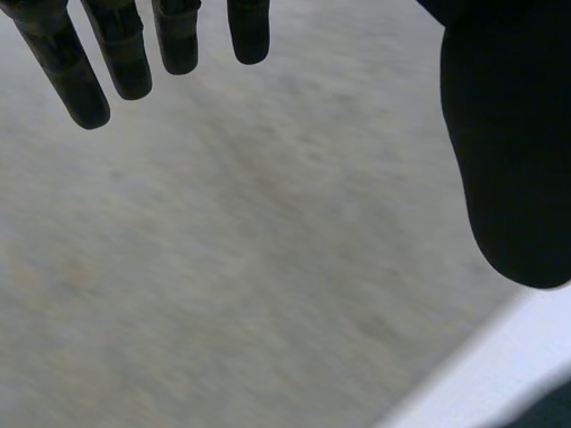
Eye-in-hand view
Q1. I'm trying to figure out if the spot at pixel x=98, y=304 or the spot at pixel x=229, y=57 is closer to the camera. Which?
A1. the spot at pixel x=98, y=304

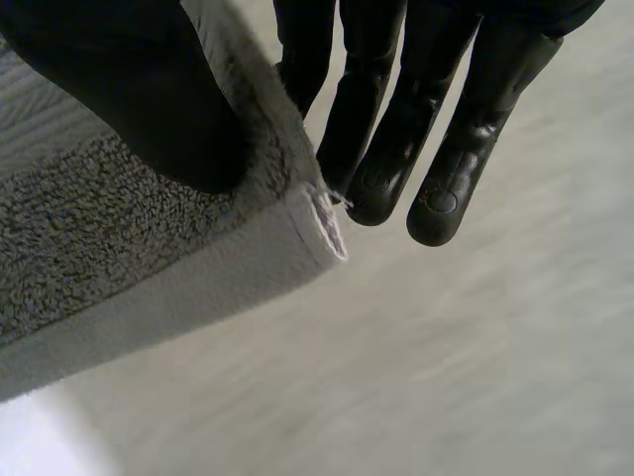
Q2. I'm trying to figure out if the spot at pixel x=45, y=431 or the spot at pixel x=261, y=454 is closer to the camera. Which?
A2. the spot at pixel x=45, y=431

